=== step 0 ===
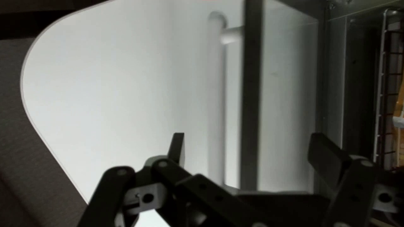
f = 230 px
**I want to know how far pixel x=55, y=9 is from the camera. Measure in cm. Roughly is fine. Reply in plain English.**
74 cm, roughly.

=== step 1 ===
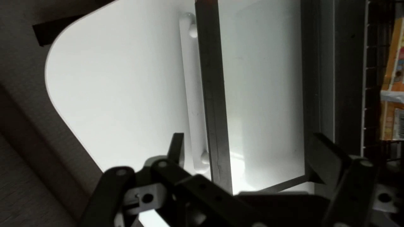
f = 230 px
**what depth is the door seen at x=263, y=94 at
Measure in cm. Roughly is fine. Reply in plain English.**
About 35 cm.

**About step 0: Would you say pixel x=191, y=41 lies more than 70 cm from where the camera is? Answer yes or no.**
no

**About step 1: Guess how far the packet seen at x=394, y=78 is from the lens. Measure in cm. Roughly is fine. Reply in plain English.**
It's 26 cm away.

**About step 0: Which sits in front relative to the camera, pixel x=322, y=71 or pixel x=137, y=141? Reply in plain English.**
Should be pixel x=137, y=141.

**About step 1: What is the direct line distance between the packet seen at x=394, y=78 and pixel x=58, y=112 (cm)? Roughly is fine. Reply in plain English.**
Roughly 40 cm in a straight line.

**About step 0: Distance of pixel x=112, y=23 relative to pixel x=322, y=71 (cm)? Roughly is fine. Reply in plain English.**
Somewhere around 28 cm.

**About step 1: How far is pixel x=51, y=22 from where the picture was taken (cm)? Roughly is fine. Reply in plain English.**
The camera is 84 cm from pixel x=51, y=22.

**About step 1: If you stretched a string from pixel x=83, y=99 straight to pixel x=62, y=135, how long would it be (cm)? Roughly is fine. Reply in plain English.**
Approximately 80 cm.

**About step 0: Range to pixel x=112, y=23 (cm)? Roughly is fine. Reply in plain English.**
Somewhere near 24 cm.

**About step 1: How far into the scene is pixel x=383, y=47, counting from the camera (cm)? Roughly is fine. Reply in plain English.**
Around 27 cm.

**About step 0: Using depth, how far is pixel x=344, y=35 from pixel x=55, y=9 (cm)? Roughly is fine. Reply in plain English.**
Straight line: 82 cm.

